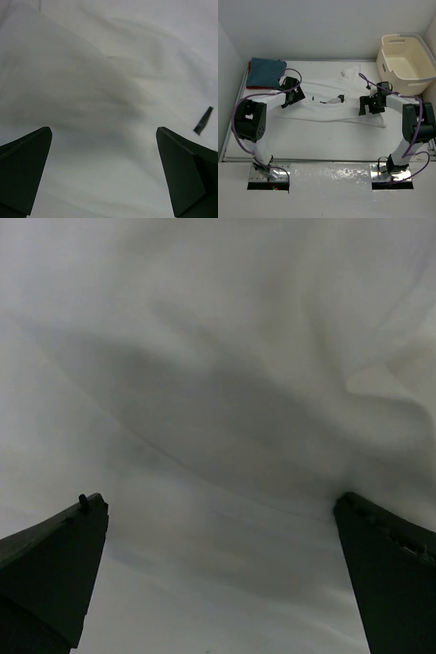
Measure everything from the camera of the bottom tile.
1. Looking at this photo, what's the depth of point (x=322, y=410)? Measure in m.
0.139 m.
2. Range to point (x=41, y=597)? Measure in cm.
9.5 cm.
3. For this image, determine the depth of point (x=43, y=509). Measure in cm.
20.0 cm.
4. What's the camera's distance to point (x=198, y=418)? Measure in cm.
15.4 cm.
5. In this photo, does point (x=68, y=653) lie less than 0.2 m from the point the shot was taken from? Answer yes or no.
Yes.
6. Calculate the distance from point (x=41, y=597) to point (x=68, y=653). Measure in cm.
2.9 cm.
